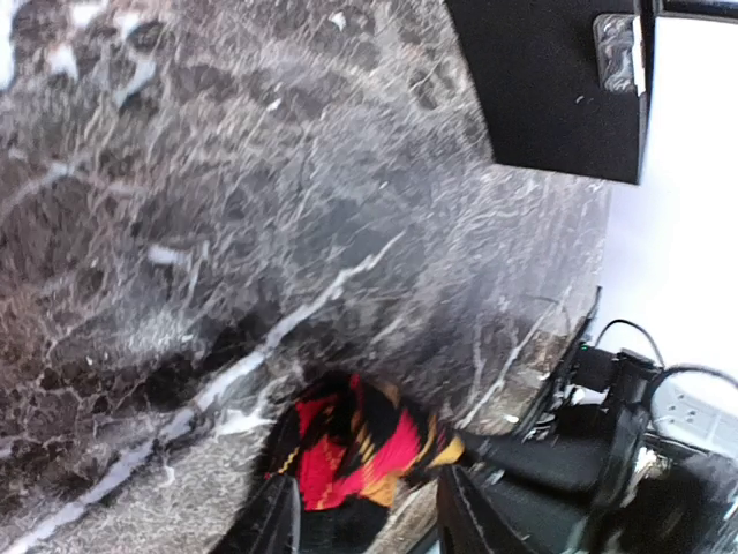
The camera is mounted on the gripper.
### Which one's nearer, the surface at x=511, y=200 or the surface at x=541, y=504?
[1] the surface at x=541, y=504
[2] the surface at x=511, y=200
[1]

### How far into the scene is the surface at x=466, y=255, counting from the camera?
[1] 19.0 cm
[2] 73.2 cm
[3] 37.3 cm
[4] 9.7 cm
[1]

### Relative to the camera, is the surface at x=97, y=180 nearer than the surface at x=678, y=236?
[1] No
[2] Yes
[2]

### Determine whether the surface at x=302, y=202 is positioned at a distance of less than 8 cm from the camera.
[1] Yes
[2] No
[2]

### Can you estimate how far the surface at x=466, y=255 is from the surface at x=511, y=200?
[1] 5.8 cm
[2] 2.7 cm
[1]

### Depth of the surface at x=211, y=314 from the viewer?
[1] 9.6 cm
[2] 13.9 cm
[1]

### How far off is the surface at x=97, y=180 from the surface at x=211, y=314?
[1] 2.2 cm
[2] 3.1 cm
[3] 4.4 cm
[3]

